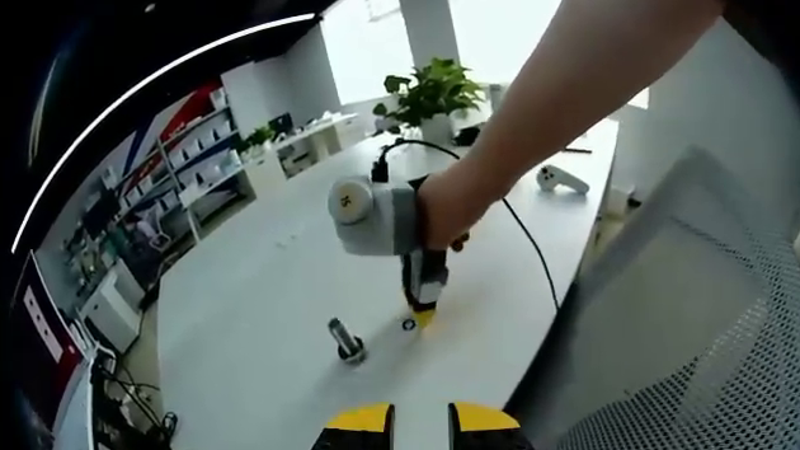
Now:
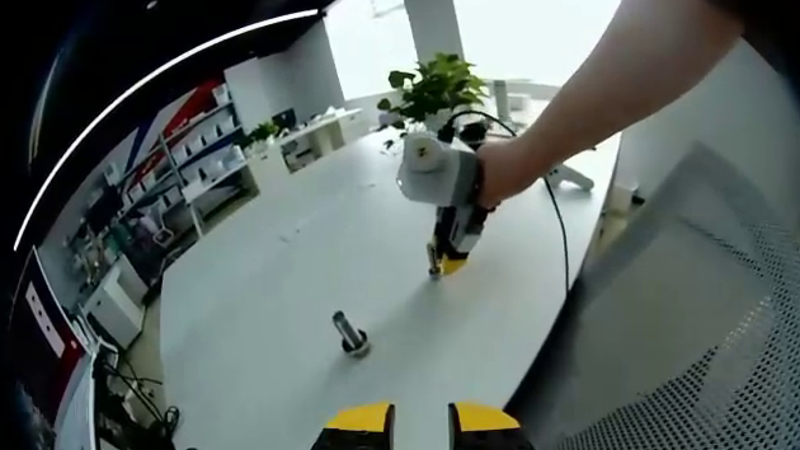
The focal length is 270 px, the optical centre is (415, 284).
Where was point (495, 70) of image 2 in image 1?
[491, 74]
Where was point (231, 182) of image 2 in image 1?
[228, 186]
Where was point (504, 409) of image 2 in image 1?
[503, 410]
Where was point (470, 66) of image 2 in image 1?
[465, 71]
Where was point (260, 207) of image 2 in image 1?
[257, 213]
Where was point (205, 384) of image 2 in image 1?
[202, 390]
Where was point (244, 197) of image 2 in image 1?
[241, 202]
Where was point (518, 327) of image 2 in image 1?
[513, 332]
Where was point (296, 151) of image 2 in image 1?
[293, 156]
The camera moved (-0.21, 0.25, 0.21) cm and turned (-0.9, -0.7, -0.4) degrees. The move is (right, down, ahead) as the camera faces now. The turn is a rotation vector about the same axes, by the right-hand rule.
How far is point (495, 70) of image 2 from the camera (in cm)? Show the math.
Match in image 1: (491, 74)
Lens distortion: too large to triangulate
Estimated depth ≈ 192.2 cm
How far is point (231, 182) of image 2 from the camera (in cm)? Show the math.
Match in image 1: (228, 186)
Lens distortion: too large to triangulate
Estimated depth ≈ 426.8 cm
